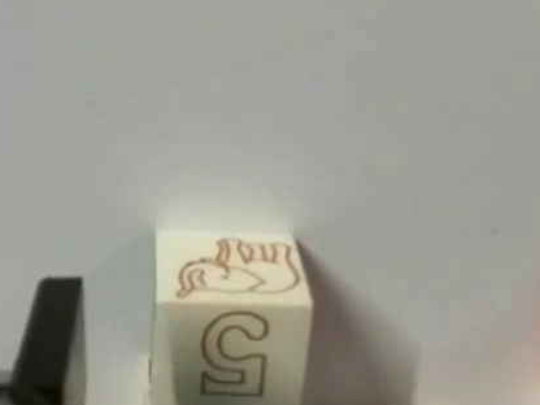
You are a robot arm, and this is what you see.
| the surface at (383, 364) range from camera | 9 in. |
| distance from the surface at (519, 371) to the surface at (431, 38) | 3 in. |
| depth at the surface at (431, 38) | 8 in. |
